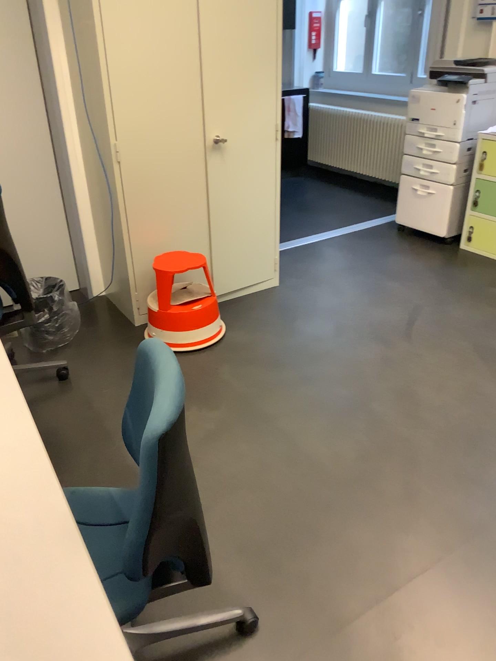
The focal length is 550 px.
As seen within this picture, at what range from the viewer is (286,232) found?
4457 millimetres

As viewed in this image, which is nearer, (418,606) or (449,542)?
(418,606)

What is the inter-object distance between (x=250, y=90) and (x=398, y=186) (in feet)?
5.93

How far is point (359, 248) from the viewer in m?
4.14

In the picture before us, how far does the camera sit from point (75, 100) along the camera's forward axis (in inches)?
105

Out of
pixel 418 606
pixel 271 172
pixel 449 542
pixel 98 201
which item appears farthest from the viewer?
pixel 271 172

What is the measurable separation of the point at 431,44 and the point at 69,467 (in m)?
3.79

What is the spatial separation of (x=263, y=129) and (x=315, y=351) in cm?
128

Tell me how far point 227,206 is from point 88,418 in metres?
1.44

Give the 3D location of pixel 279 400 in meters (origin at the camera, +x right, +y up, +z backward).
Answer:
(0.14, -0.35, -2.46)

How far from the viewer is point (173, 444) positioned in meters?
1.07

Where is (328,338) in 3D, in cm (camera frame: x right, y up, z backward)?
(44, -8, -294)

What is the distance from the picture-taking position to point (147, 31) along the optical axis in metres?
2.51

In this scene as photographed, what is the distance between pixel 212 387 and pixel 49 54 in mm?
1877

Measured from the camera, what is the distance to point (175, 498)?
1138mm

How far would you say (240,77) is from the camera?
2.86 m

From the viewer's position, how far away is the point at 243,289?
3.41 m

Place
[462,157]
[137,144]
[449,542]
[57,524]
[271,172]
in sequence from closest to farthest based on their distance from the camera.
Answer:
[57,524], [449,542], [137,144], [271,172], [462,157]

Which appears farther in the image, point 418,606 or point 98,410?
point 98,410

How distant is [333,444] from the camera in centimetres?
219

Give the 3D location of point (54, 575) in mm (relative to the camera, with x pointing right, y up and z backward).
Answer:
(-296, -388, -842)

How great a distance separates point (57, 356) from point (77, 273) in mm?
895
